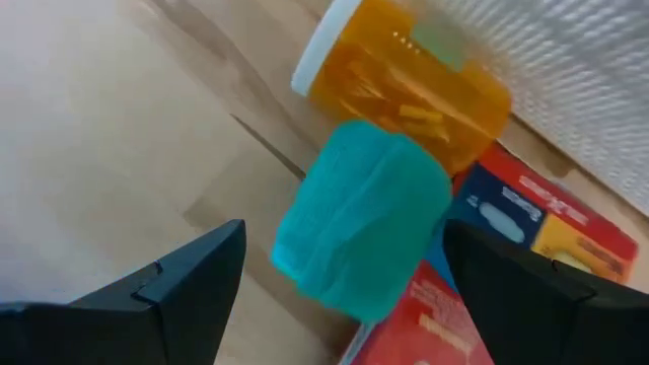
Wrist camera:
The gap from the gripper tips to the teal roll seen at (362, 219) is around 8 millimetres.
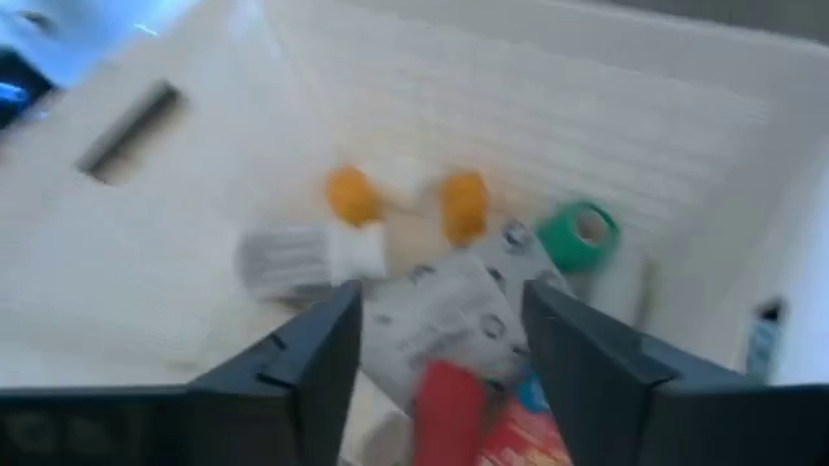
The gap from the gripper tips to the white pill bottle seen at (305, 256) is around 225 millimetres.
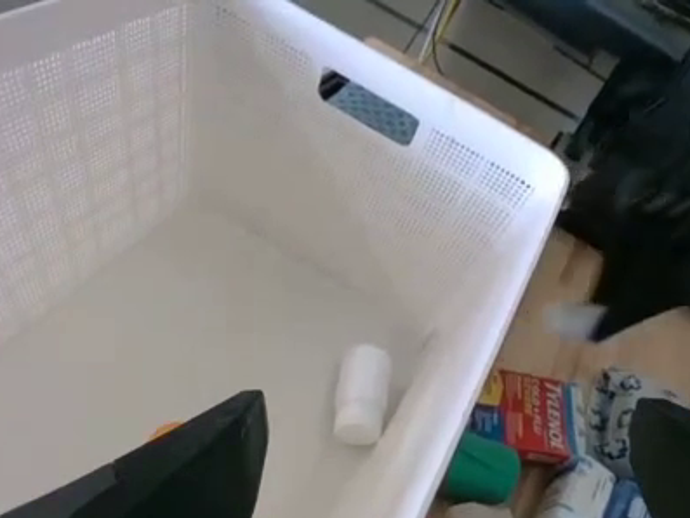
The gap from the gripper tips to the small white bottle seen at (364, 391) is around 334 millimetres.
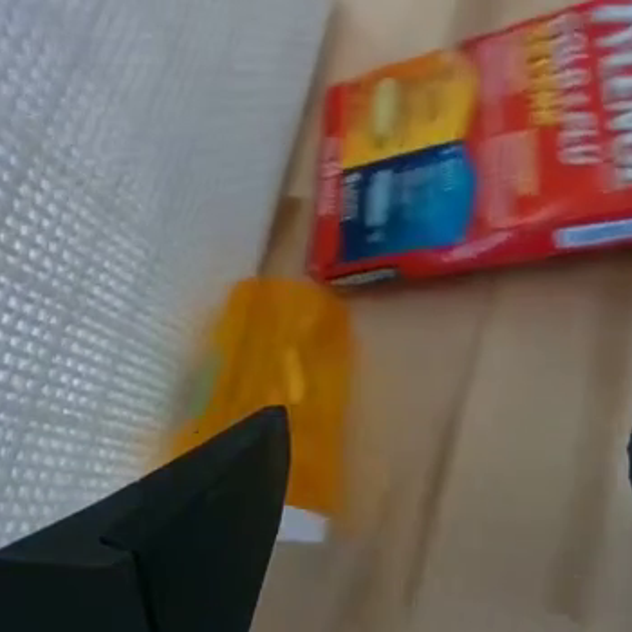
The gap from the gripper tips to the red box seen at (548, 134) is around 108 millimetres.
